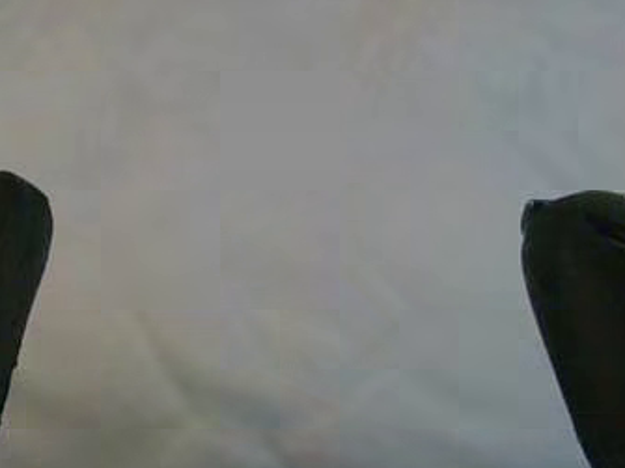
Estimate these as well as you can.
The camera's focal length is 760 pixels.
The z-distance from the camera to the spot at (472, 187) is 384 millimeters.
The z-distance from the camera to the spot at (211, 202) is 393 millimeters.
The z-distance from the camera to the spot at (211, 302) is 351 millimeters.
The z-distance from the camera to the spot at (618, 278) is 84 millimeters.
The z-distance from the camera to the spot at (291, 440) is 318 millimeters.
